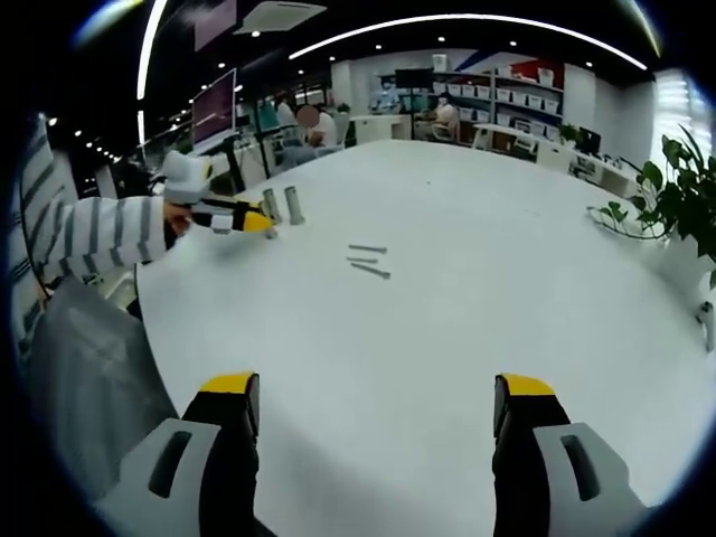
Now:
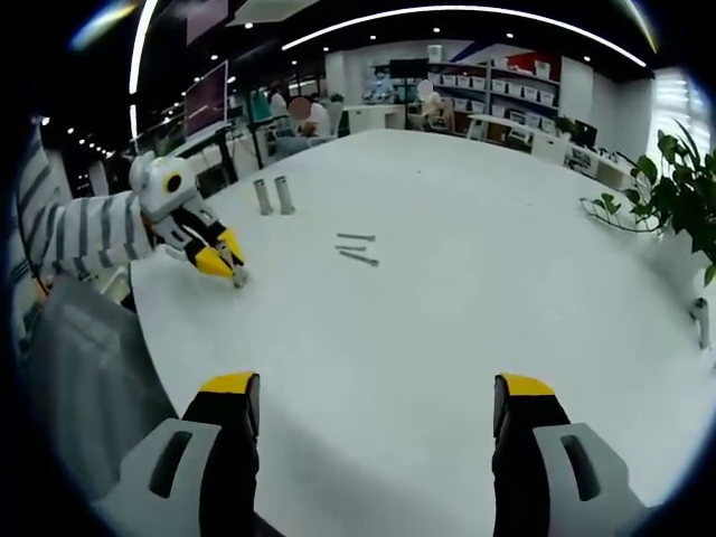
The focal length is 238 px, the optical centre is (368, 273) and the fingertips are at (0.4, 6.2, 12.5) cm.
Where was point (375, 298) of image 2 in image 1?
[385, 309]
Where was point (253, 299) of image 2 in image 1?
[258, 305]
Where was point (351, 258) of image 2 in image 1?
[361, 269]
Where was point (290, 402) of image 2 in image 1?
[290, 404]
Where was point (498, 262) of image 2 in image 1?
[506, 273]
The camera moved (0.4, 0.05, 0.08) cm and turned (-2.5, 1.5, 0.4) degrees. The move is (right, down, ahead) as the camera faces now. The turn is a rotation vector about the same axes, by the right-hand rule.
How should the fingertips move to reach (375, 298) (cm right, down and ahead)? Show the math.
Same point in image 1: (385, 309)
Lens distortion: small
Corrected for the turn = (385, 309) rotated by (2.5, -1.5, -0.4) degrees = (379, 298)
Shift in x = 379 - 375 = 4 px, too small to triangulate
Depth: about 23.4 cm
Right of the camera = (x - centre x) * depth / focal length = (375 - 368) * 23.4 / 238 = 0.7 cm
Down from the camera = (y - centre y) * depth / focal length = (298 - 273) * 23.4 / 238 = 2.5 cm
Offset = (right, down, depth) - fingertips = (0.7, 2.5, 23.4) - (0.4, 6.2, 12.5) = (0.3, -3.7, 10.9) cm
If I closed now, would that point be between the fingertips? no
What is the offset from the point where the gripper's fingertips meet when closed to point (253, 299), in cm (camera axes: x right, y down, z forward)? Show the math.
Same point in image 1: (258, 305)
Lens distortion: small
Corrected for the turn = (258, 305) rotated by (2.5, -1.5, -0.4) degrees = (251, 296)
Shift in y = 296 - 299 = -3 px, too small to triangulate
Depth: about 24.2 cm
Right of the camera: about -12.9 cm
Down from the camera: about 2.9 cm
Offset = (right, down, depth) - fingertips = (-12.9, 2.9, 24.2) - (0.4, 6.2, 12.5) = (-13.3, -3.3, 11.7) cm
If I closed now, would that point be between the fingertips? no
